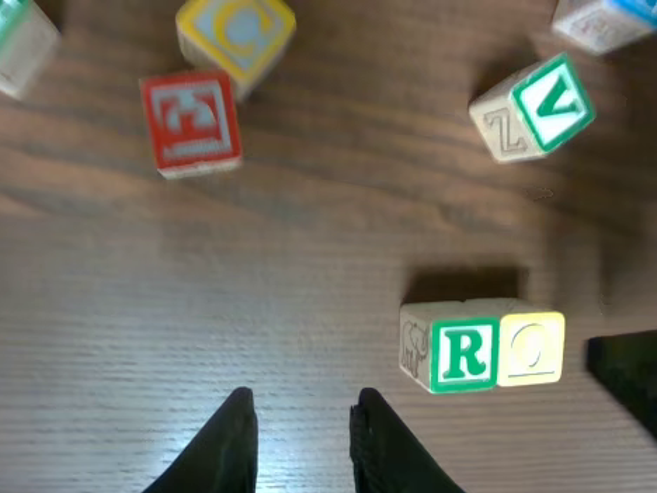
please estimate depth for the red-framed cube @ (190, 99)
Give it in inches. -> 5.9
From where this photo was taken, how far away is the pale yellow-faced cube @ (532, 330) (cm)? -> 18.5
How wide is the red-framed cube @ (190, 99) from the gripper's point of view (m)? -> 0.029
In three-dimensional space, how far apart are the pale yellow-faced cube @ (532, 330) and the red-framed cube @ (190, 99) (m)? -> 0.159
